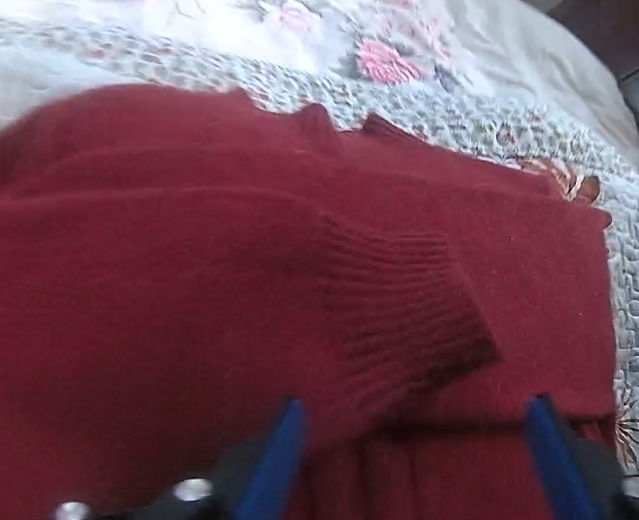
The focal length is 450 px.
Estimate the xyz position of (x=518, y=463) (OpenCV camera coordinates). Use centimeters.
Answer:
(11.1, 11.8, 21.8)

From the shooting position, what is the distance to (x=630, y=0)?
103.4 centimetres

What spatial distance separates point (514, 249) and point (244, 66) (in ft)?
1.023

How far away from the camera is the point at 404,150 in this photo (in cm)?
32.1

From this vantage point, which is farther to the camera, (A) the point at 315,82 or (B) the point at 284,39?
(B) the point at 284,39

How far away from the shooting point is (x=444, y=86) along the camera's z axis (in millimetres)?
727

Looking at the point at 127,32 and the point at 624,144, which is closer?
the point at 127,32

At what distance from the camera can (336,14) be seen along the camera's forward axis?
76.8 centimetres

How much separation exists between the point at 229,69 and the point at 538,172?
341mm

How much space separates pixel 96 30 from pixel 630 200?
2.120 ft

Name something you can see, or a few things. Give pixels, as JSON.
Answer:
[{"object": "red sweater", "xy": [163, 300]}]

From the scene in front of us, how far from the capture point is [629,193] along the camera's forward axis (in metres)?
0.485

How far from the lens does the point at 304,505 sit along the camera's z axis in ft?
0.556

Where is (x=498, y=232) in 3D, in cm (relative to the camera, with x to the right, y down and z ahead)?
(12.1, -1.9, 28.5)

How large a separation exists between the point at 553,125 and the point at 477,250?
13.10 inches

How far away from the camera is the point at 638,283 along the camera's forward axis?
1.433ft

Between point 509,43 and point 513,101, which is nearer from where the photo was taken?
point 513,101

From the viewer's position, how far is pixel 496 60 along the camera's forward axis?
852 millimetres
